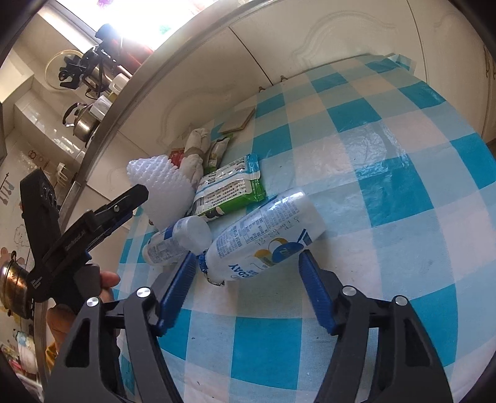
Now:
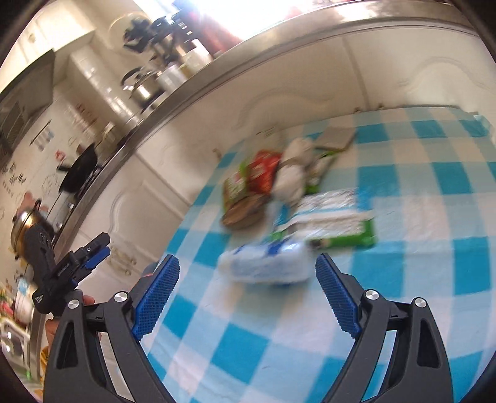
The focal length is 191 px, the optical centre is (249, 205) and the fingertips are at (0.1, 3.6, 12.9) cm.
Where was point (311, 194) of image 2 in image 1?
[208, 174]
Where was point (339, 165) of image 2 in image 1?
[238, 142]
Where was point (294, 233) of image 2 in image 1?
[195, 211]
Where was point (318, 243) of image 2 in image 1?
[214, 213]
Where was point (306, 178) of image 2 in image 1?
[203, 162]
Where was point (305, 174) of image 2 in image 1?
[199, 159]
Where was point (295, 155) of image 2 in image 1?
[192, 145]
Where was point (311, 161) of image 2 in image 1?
[209, 147]
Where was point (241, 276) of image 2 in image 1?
[157, 261]
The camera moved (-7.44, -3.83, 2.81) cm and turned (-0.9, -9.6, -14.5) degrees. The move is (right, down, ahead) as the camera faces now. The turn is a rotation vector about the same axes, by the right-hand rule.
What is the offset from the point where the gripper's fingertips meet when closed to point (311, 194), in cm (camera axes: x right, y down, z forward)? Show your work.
Match in image 1: (208, 174)
Lens distortion: small
With the camera's turn undone = (208, 174) rotated by (0.9, 9.6, 14.5) degrees = (249, 166)
Shift in x = 249 - 311 = -62 px
Pixels from centre = 249 - 249 = 0 px
Depth = (focal length * move right - pixels from centre * move ahead) / shift = (191 * (-7.44) - 0 * 2.81) / (-62) = (-1421.04 - 0) / (-62) = -1421.04 / (-62) = 22.9 cm
Right of the camera ≈ 7.8 cm
Down from the camera ≈ -1.4 cm
From the fingertips = (right, down, depth) - fingertips = (7.8, -1.4, 22.9) - (0.1, 3.6, 12.9) = (7.7, -5.0, 10.0) cm
Between the fingers? no
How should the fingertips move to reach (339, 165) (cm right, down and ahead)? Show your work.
Match in image 1: (238, 142)
Lens distortion: too large to triangulate
Depth by eye ≈ 24.6 cm
Right of the camera ≈ 12.8 cm
Down from the camera ≈ -5.6 cm
From the fingertips = (right, down, depth) - fingertips = (12.8, -5.6, 24.6) - (0.1, 3.6, 12.9) = (12.7, -9.2, 11.7) cm
Between the fingers? no
